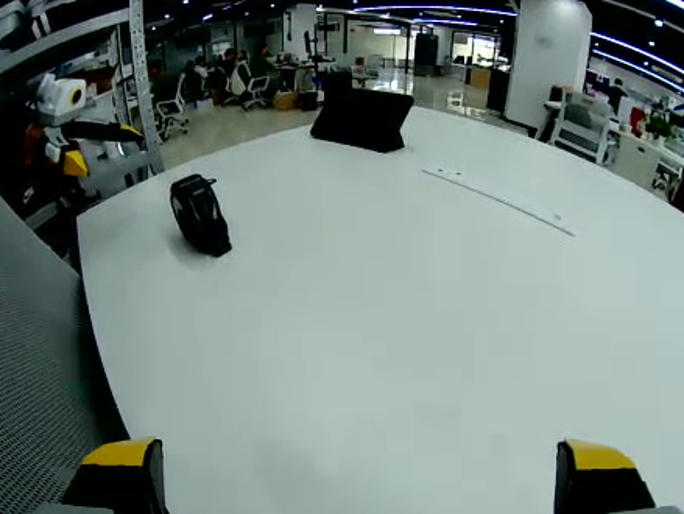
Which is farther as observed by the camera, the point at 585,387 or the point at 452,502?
the point at 585,387

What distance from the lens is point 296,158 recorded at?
0.668 m

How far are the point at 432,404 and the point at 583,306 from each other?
0.776 ft

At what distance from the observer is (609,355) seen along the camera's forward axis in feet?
0.813

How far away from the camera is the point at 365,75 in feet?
16.147

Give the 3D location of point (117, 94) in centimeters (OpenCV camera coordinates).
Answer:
(-109.0, -83.0, 120.0)

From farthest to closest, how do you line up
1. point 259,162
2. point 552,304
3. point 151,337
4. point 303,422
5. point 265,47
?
point 265,47 → point 259,162 → point 552,304 → point 151,337 → point 303,422

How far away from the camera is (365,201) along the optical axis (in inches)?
19.50

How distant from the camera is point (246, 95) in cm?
436.9

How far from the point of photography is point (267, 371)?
0.834 feet

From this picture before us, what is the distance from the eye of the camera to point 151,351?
26.8cm

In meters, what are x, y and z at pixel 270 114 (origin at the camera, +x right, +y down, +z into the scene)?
(-0.962, -1.940, 4.112)

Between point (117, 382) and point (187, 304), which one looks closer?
point (117, 382)

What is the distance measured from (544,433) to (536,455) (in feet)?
0.069

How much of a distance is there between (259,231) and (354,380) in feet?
0.839

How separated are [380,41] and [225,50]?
112.65 inches

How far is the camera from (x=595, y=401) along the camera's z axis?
210 millimetres

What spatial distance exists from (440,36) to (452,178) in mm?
6369

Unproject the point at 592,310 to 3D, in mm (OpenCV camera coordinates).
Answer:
(294, 55, 303)

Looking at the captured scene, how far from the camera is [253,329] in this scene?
11.48 inches

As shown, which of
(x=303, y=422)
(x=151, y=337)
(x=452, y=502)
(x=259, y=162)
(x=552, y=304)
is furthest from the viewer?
(x=259, y=162)

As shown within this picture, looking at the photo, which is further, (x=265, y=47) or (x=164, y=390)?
(x=265, y=47)

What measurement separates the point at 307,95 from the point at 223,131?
129.3 centimetres
